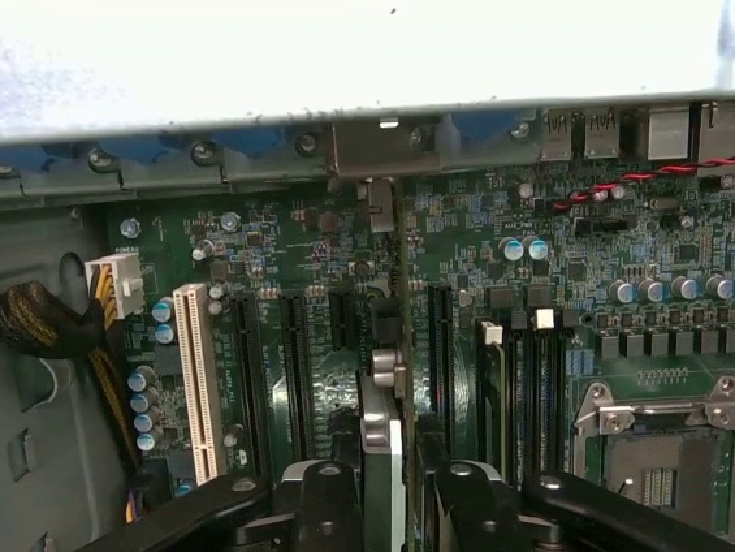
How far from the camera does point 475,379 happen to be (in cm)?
22.0

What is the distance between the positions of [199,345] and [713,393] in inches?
8.61

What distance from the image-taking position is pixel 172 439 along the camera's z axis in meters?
0.223

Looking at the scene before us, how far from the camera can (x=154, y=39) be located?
0.185 ft

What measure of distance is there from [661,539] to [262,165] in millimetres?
95

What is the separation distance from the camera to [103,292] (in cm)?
18.5

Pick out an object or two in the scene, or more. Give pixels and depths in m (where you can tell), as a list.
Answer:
- gpu (383, 443)
- green motherboard (575, 293): 0.213 m

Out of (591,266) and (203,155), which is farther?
(591,266)

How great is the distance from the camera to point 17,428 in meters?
0.163

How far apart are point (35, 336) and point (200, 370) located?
0.229 ft

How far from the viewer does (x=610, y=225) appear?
0.202 metres

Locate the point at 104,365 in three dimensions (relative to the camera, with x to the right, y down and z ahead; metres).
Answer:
(-0.105, 0.035, 0.202)

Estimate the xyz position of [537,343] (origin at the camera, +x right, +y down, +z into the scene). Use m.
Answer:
(0.071, 0.028, 0.213)

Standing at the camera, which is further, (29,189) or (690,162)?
(690,162)

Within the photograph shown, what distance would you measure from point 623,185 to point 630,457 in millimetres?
118

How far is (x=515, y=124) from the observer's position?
3.79 inches

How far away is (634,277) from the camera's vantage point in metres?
0.212

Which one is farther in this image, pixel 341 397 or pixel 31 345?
pixel 341 397
